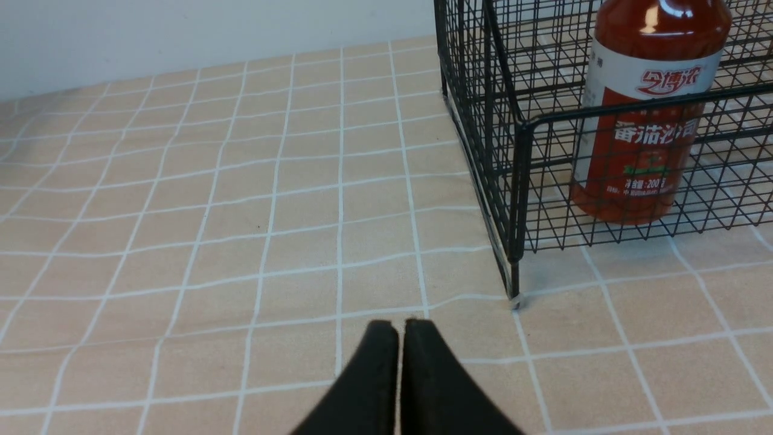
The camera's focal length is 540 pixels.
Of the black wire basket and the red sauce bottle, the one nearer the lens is the red sauce bottle.
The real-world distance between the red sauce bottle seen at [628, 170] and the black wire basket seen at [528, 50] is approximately 28.3 cm.
